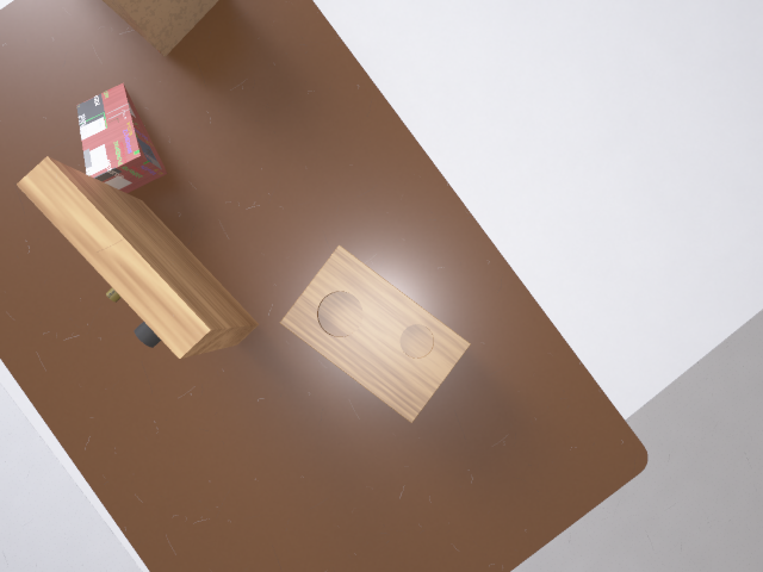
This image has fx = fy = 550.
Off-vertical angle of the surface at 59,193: 90°
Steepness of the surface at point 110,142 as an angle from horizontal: 32°
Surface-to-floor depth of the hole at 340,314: 7 millimetres
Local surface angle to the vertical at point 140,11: 0°
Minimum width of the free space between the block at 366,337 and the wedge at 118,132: 155 millimetres
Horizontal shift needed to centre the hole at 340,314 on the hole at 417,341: 57 millimetres
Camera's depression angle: 87°
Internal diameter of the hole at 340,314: 32 millimetres
